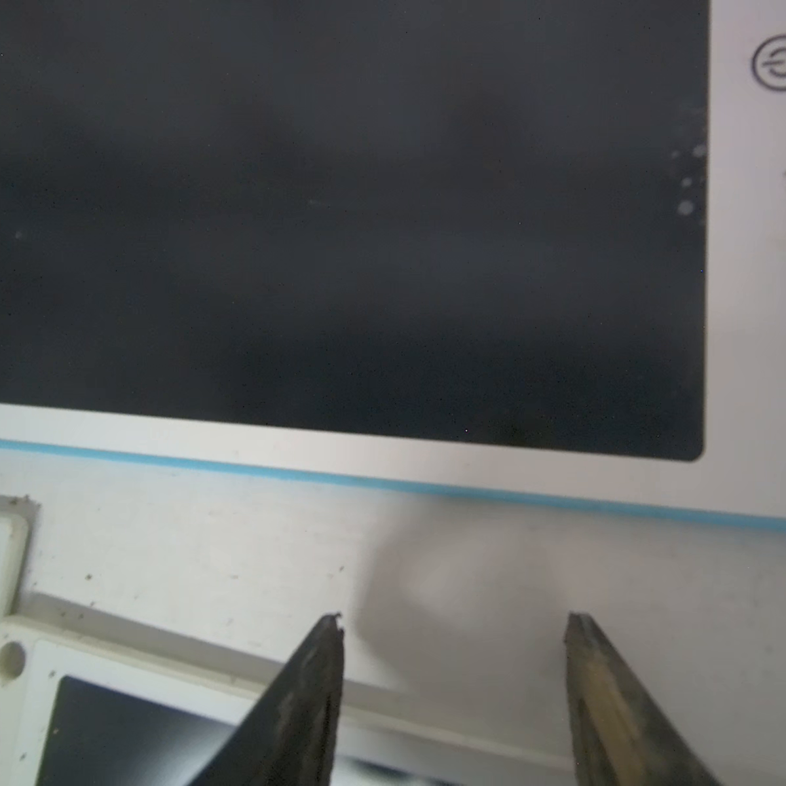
How much should the hand move up or down, in its own frame, to line up with the tablet @ (403, 241)?
7.1 cm up.

What's the sideways correction so the jaws line up with the tablet @ (403, 241)?
1.0 cm to the left.

What's the along-axis gap between the gripper tips and the tablet @ (403, 241)?
About 4.3 cm.

